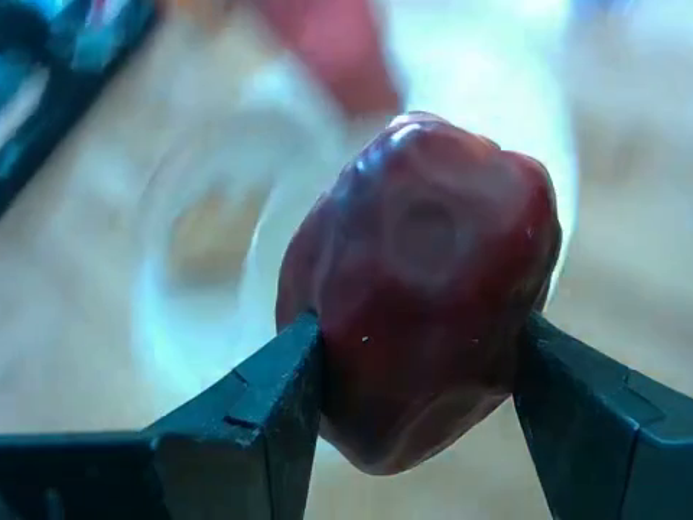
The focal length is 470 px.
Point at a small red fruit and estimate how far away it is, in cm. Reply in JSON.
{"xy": [420, 289], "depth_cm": 8.3}
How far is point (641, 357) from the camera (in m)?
0.250
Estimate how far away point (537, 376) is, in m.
0.088
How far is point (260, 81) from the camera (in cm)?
45.6
